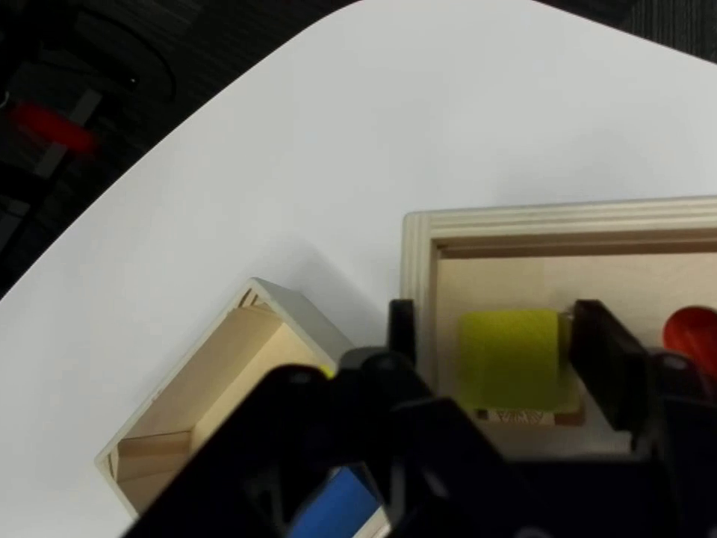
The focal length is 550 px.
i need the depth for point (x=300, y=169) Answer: 14.5 inches
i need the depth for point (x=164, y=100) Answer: 56.8 inches
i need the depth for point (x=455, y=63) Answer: 13.6 inches
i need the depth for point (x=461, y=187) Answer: 13.0 inches
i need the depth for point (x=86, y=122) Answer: 58.3 inches
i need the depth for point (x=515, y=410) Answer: 6.6 inches
